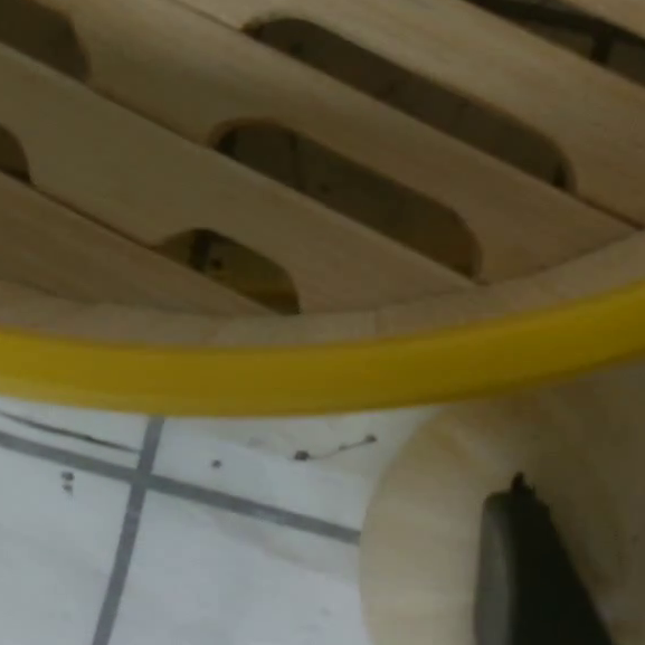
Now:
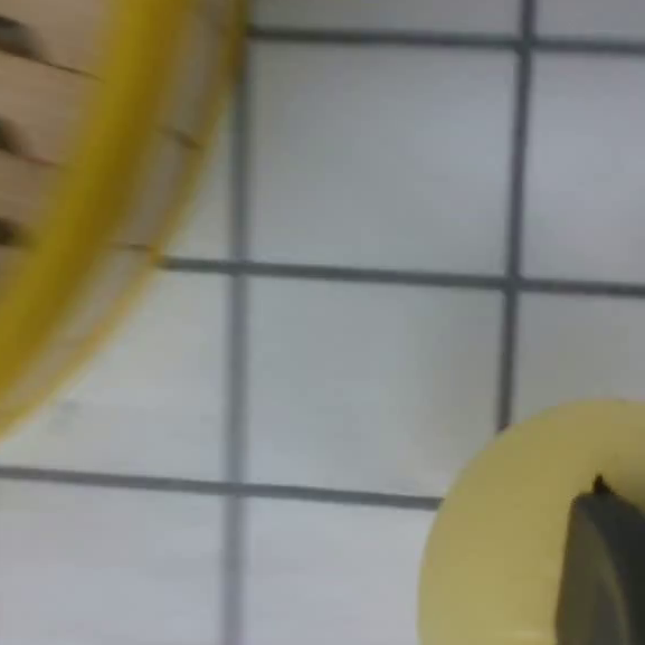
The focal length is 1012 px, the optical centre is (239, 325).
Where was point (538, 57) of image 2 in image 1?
out of view
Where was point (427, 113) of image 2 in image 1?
out of view
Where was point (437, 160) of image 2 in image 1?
out of view
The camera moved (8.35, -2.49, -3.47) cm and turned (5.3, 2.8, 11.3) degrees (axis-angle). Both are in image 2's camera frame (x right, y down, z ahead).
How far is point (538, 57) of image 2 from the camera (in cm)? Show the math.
Match in image 1: out of view, so can't triangulate
Estimated depth ≈ 17.9 cm
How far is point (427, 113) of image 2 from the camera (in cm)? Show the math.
Match in image 1: out of view, so can't triangulate
Estimated depth ≈ 18.1 cm
